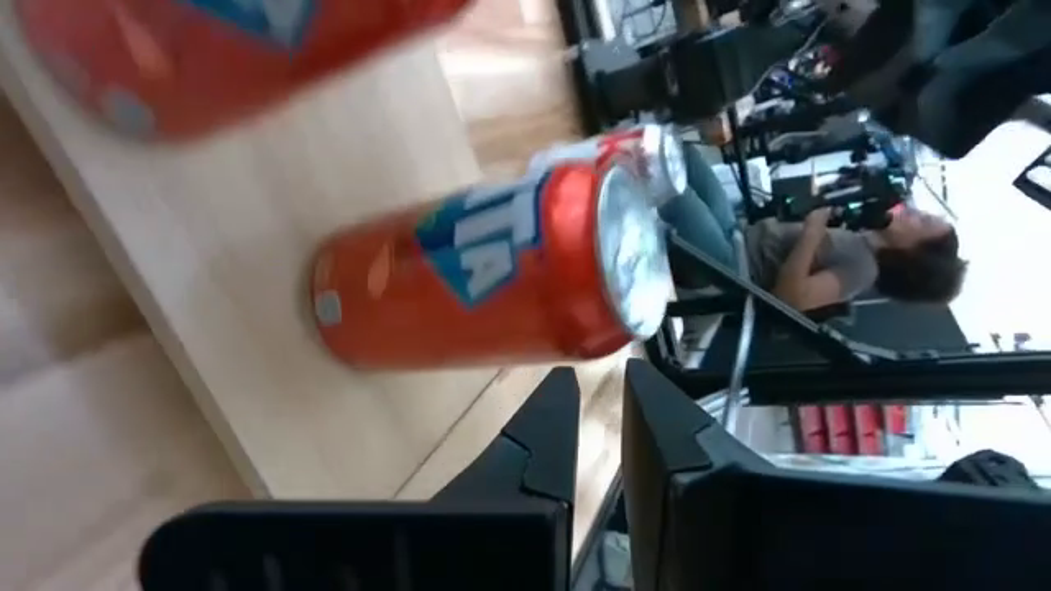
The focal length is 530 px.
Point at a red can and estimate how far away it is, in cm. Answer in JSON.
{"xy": [513, 273], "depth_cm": 15.9}
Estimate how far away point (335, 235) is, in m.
0.22
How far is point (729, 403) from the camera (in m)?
0.63
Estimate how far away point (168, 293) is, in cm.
16.5
